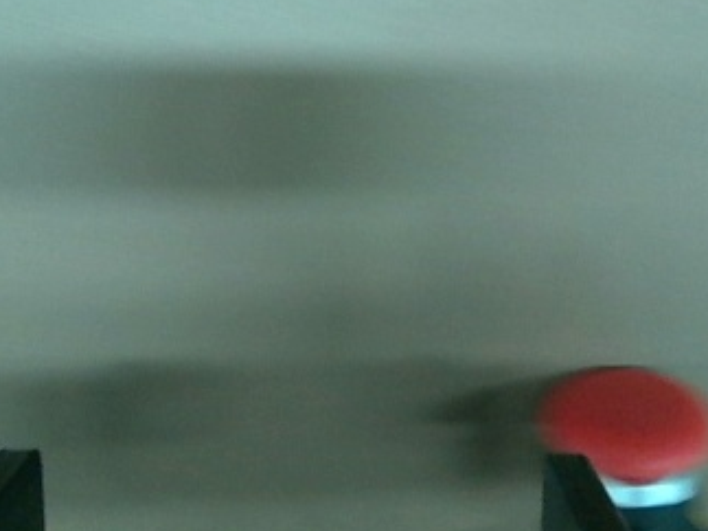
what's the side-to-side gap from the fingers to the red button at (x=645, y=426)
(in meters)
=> My estimate is 0.086 m to the right.
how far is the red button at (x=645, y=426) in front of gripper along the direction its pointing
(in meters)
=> That'd be 0.050 m.
